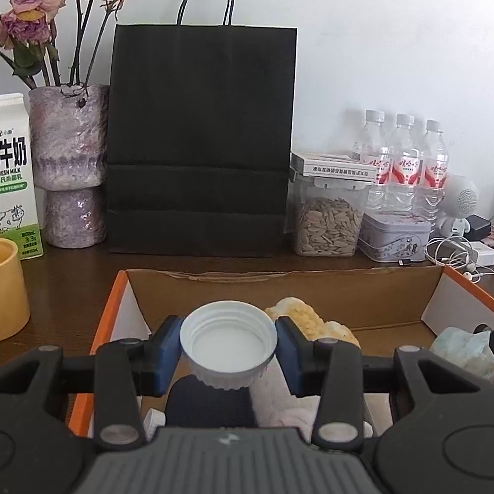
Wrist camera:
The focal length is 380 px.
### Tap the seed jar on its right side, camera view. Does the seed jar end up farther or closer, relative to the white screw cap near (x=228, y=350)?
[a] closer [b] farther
a

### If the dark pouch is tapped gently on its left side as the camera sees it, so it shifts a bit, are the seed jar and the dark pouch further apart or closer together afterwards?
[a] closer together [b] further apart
a

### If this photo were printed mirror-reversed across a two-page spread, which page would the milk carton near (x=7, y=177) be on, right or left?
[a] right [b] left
a

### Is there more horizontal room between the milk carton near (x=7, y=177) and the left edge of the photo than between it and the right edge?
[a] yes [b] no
b

